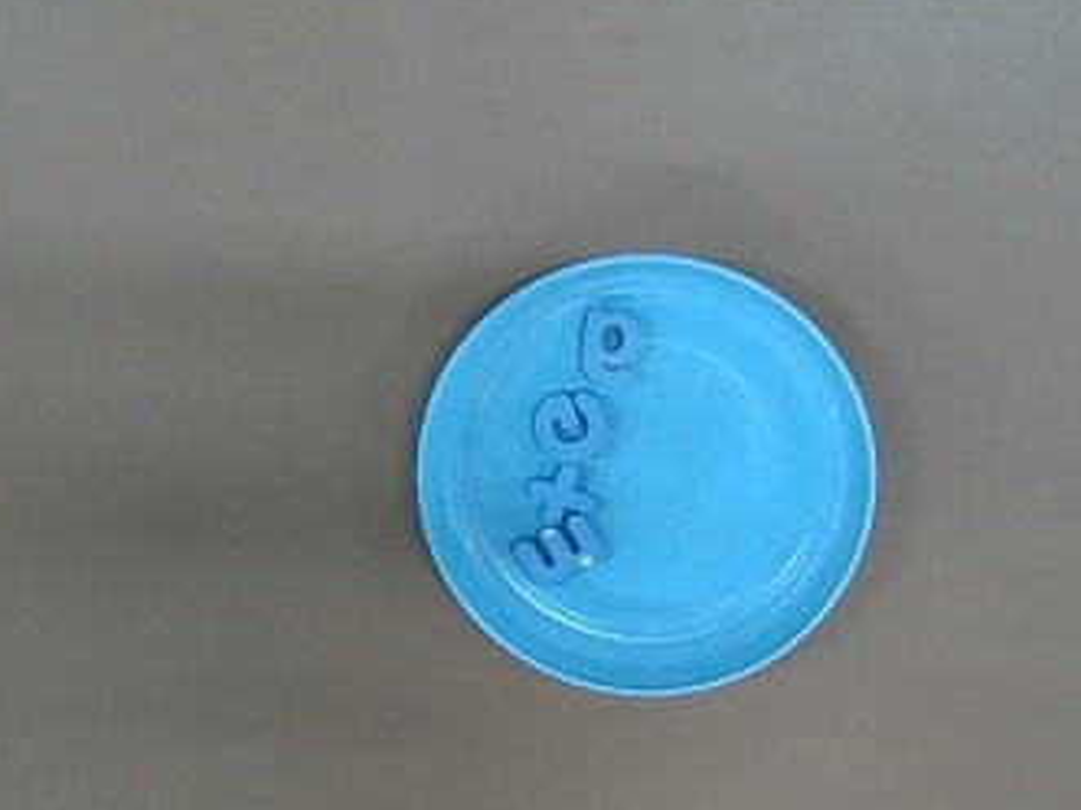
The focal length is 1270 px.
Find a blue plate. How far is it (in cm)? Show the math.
Position in the image: (645, 465)
Endpoints: (419, 475), (876, 475)
Apparent size = 876 - 419 = 457 px
Physical size: about 19.7 cm
Depth = focal length * physical size / apparent size = 1270 * 19.7 / 457 = 54.7 cm
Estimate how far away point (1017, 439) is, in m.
0.559
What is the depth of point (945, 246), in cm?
53.8
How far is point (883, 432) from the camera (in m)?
0.560
